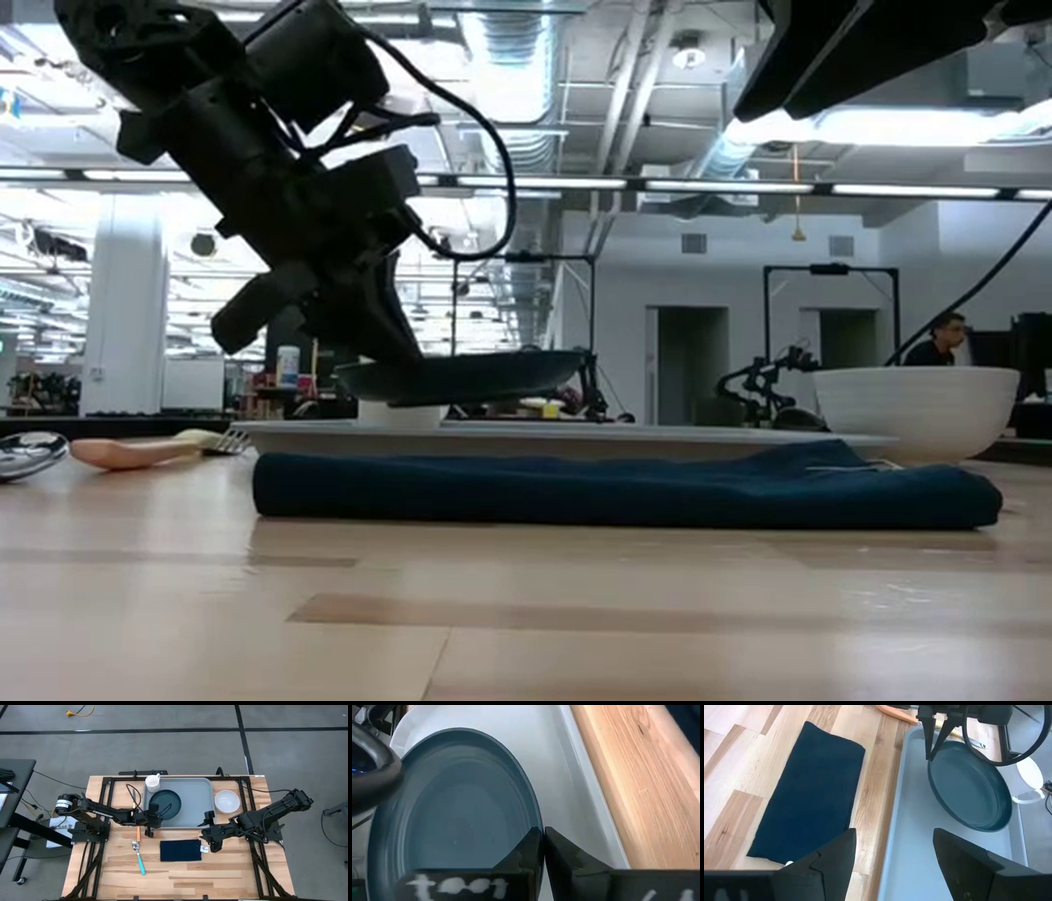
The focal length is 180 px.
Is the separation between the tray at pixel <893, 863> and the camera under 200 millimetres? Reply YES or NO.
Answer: NO
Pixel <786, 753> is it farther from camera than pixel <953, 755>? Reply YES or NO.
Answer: NO
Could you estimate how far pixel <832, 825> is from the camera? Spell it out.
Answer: two hundred seventy-six millimetres
